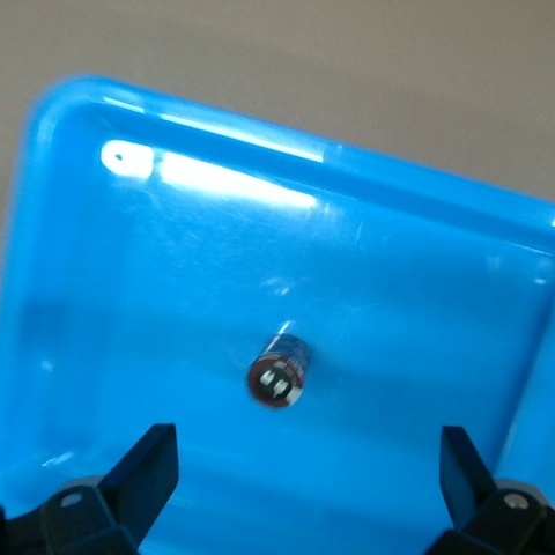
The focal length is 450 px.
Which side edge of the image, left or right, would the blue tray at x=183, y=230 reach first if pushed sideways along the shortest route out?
left
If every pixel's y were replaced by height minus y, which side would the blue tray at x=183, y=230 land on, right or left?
left
